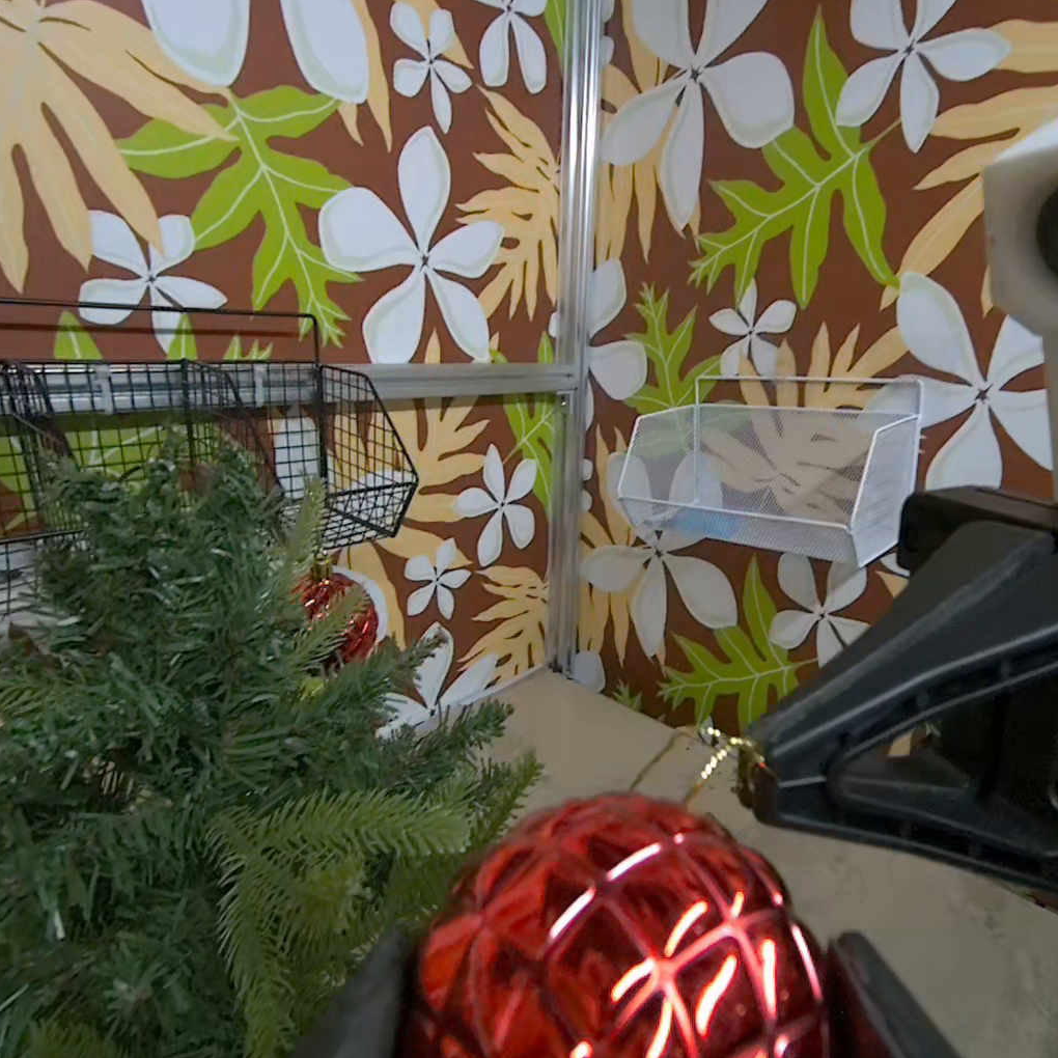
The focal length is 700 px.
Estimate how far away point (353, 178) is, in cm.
64.8
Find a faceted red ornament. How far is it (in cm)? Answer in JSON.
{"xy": [617, 1018], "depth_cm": 6.9}
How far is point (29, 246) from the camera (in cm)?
48.1
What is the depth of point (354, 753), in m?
0.302
